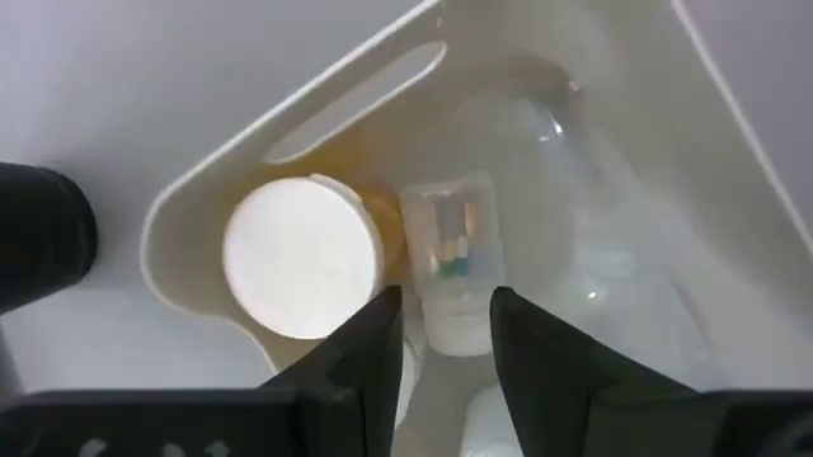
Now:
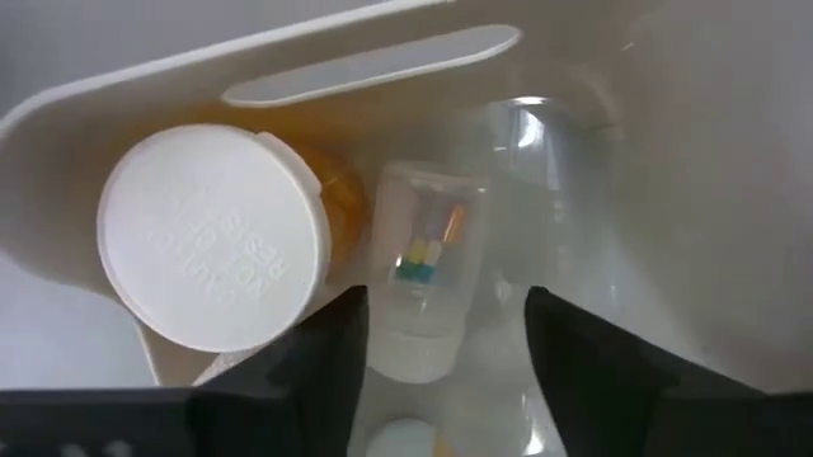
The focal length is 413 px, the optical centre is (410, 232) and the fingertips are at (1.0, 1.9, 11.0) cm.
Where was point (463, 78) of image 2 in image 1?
[427, 90]
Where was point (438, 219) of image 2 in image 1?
[456, 219]
